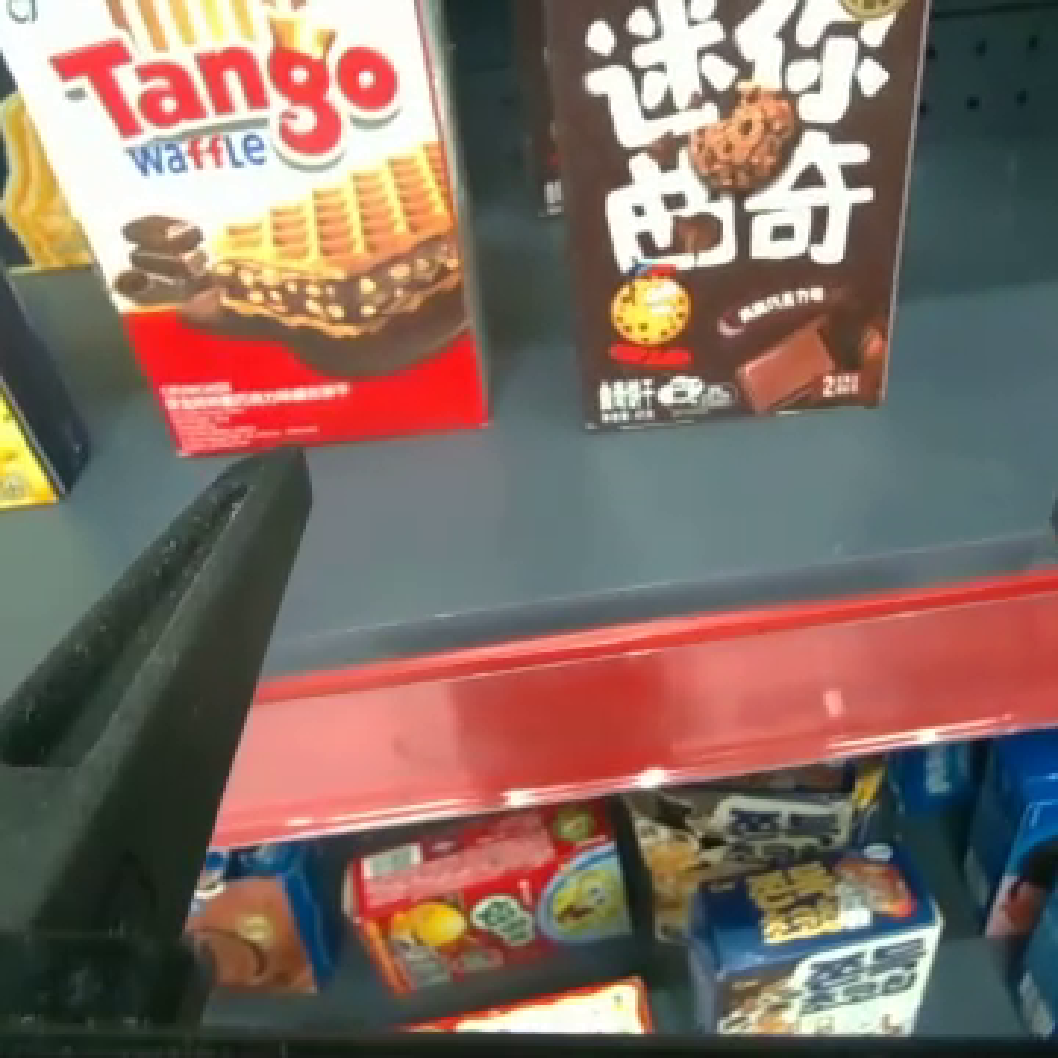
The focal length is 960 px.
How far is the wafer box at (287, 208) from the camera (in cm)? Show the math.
Real size: about 10.2 cm
Opposite edges: (82, 229), (462, 191)
Size in the image = sqrt((462 - 82)^2 + (229 - 191)^2) = 382 px
Depth = focal length * real size / size in the image = 960 * 10.2 / 382 = 25.6 cm
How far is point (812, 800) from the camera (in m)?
0.50
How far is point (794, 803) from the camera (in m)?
0.50
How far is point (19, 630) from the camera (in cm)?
24.4
